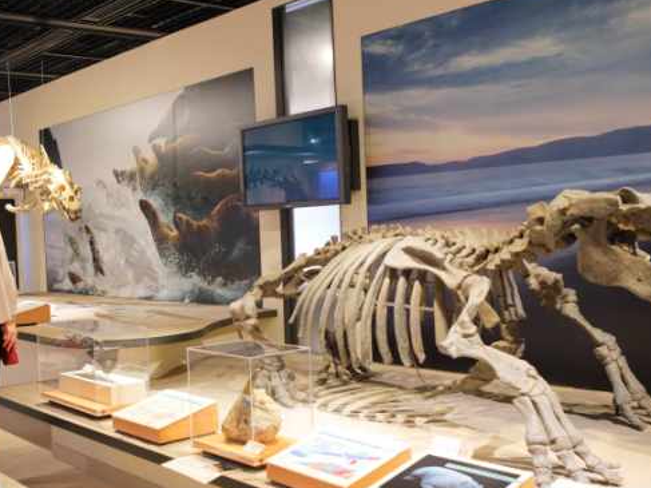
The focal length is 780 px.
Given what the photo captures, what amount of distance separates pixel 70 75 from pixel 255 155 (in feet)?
15.2

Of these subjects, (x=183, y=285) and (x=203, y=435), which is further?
(x=183, y=285)

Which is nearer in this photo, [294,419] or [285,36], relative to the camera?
[294,419]

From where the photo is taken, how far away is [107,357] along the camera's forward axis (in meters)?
4.75

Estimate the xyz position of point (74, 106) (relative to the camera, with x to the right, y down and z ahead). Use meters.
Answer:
(-3.44, -1.88, 10.50)

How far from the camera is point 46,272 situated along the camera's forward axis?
37.4 ft

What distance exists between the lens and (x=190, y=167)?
8503 mm

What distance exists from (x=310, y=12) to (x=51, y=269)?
249 inches

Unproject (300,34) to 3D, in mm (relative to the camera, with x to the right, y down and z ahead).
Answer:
(-238, -1884, 7103)

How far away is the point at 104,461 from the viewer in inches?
170

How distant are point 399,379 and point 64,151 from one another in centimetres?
718

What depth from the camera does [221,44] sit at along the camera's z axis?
790 cm

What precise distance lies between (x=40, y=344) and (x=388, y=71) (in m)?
3.31

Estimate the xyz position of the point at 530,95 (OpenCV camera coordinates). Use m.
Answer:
(1.35, -0.98, 5.37)

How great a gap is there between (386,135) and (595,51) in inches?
66.4

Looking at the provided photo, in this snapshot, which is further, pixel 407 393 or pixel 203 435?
pixel 407 393

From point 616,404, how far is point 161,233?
605cm

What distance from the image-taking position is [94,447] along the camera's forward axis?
437 cm

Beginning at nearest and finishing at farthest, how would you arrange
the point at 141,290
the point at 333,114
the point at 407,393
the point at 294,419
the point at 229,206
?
1. the point at 294,419
2. the point at 407,393
3. the point at 333,114
4. the point at 229,206
5. the point at 141,290

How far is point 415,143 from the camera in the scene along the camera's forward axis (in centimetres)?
602

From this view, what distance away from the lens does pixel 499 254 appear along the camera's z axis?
13.9 feet

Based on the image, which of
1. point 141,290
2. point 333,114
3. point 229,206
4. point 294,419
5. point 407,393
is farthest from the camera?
point 141,290

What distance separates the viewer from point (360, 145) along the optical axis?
639 centimetres
